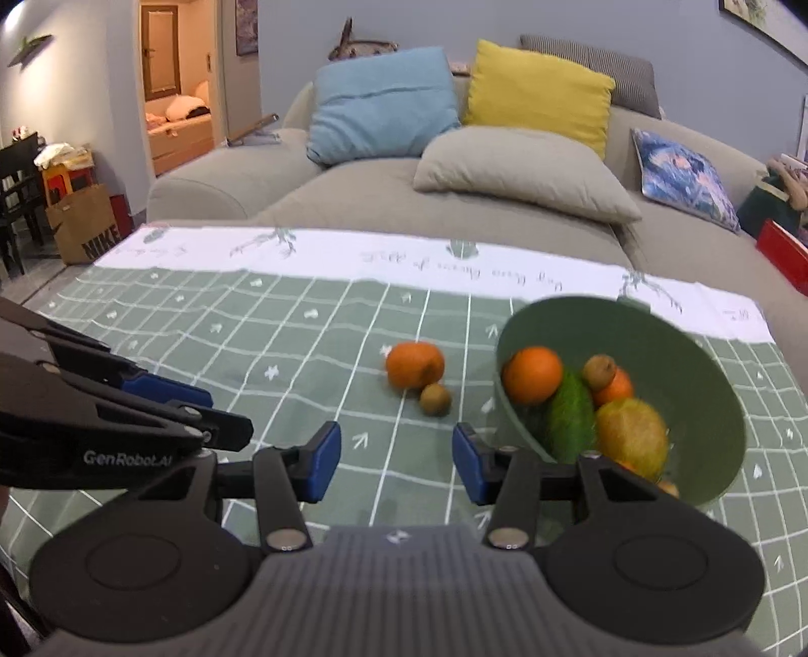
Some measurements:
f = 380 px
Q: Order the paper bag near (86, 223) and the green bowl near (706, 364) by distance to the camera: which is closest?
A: the green bowl
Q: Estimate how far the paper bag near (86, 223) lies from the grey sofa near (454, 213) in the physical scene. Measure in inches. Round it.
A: 70 inches
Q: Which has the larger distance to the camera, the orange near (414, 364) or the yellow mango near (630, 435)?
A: the orange
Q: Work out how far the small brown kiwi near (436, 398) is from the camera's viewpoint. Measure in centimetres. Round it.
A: 28 centimetres
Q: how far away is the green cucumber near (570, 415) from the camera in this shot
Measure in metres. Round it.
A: 0.21 metres
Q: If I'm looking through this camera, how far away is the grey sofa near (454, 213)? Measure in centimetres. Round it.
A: 62 centimetres
